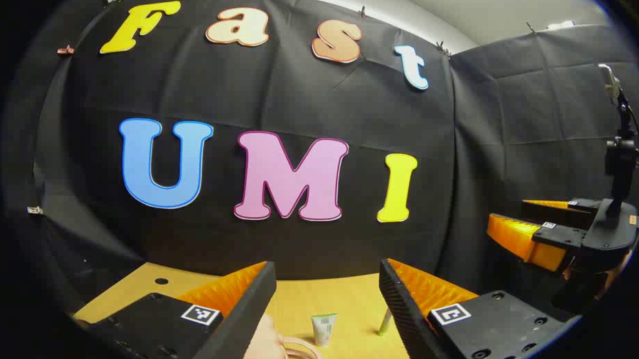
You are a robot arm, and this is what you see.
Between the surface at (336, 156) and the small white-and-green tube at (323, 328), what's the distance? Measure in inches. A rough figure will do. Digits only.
23

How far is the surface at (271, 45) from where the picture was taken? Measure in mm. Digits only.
644

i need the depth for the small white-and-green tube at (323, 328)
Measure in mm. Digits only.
367

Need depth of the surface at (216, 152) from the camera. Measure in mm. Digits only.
636

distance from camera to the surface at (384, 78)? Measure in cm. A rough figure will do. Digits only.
79

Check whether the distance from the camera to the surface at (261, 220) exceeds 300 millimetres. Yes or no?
Yes.

